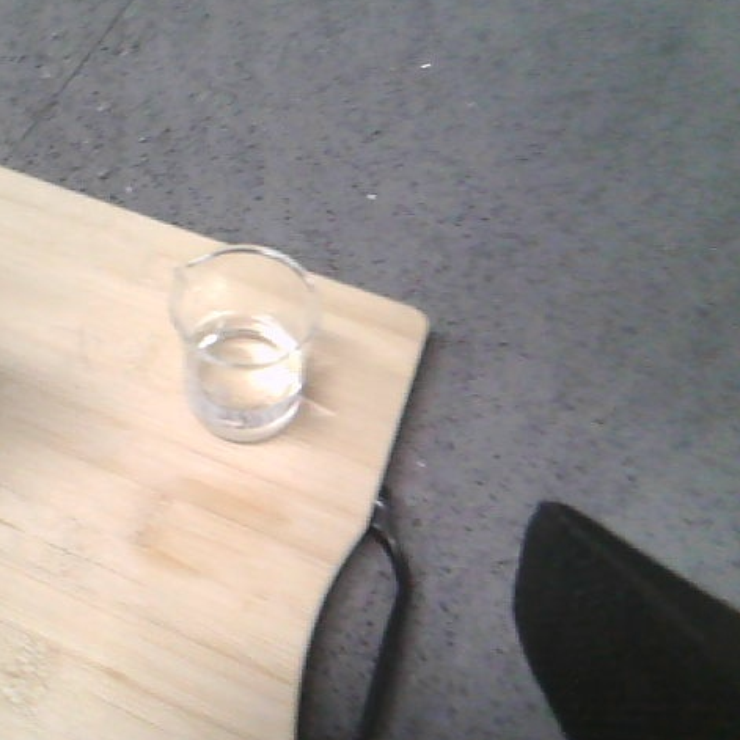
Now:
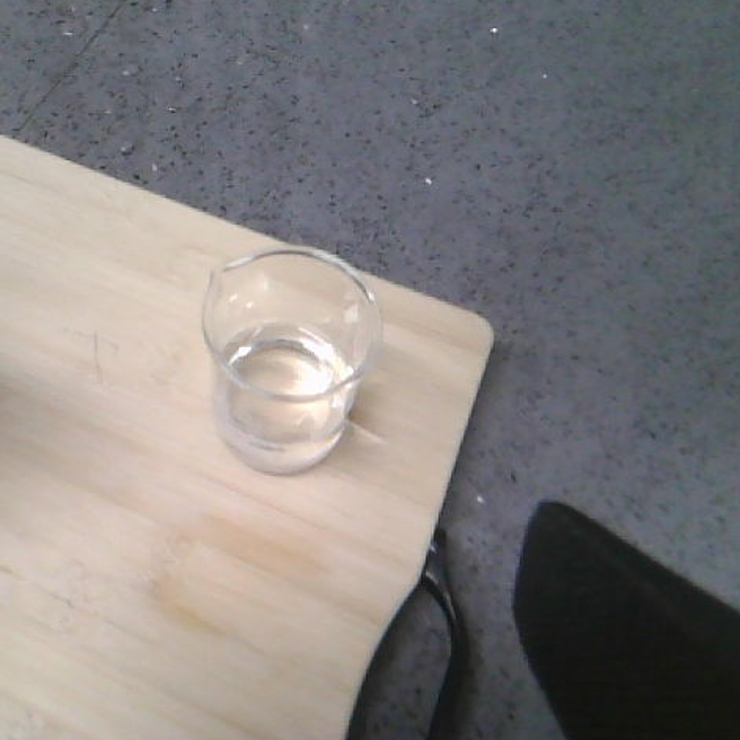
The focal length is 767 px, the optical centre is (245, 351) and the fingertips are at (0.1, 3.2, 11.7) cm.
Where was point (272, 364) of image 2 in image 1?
[234, 349]
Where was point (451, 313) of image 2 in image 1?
[390, 306]
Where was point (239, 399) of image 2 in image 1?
[205, 377]
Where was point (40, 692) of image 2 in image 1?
[41, 623]
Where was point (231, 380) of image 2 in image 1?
[198, 360]
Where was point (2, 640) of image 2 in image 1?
[8, 582]
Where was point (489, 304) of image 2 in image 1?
[426, 300]
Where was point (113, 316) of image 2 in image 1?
[96, 314]
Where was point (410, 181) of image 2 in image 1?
[356, 197]
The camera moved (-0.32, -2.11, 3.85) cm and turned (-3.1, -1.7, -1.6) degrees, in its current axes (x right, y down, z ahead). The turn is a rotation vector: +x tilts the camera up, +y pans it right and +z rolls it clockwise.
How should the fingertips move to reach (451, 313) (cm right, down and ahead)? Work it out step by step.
Same point in image 1: (390, 306)
Lens distortion: small
Without the rotation = (390, 306) rotated by (3.1, 1.7, 1.6) degrees = (416, 268)
Parallax in y = 268 − 313 = -45 px
Pixels from centre = 268 − 351 = -83 px
Depth = (focal length × move down − pixels from centre × move ahead) ÷ parallax = (767 × (-2.11) − (-83) × 3.85) ÷ (-45) = (-1618.37 − (-319.55)) ÷ (-45) = -1298.82 ÷ (-45) = 28.9 cm
Right of the camera = (x − centre x) × depth ÷ focal length = (451 − 245) × 28.9 ÷ 767 = 7.8 cm
Down from the camera = (y − centre y) × depth ÷ focal length = (313 − 351) × 28.9 ÷ 767 = -1.4 cm
From the fingertips = (right, down, depth) − fingertips = (7.8, -1.4, 28.9) − (0.1, 3.2, 11.7) = (7.7, -4.6, 17.2) cm
Between the fingers? no
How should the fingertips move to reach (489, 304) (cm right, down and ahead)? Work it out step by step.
Same point in image 1: (426, 300)
Lens distortion: small
Without the rotation = (426, 300) rotated by (3.1, 1.7, 1.6) degrees = (453, 263)
Parallax in y = 263 − 304 = -41 px
Pixels from centre = 263 − 351 = -88 px
Depth = (focal length × move down − pixels from centre × move ahead) ÷ parallax = (767 × (-2.11) − (-88) × 3.85) ÷ (-41) = (-1618.37 − (-338.8)) ÷ (-41) = -1279.57 ÷ (-41) = 31.2 cm
Right of the camera = (x − centre x) × depth ÷ focal length = (489 − 245) × 31.2 ÷ 767 = 9.9 cm
Down from the camera = (y − centre y) × depth ÷ focal length = (304 − 351) × 31.2 ÷ 767 = -1.9 cm
From the fingertips = (right, down, depth) − fingertips = (9.9, -1.9, 31.2) − (0.1, 3.2, 11.7) = (9.8, -5.1, 19.5) cm
Between the fingers? no
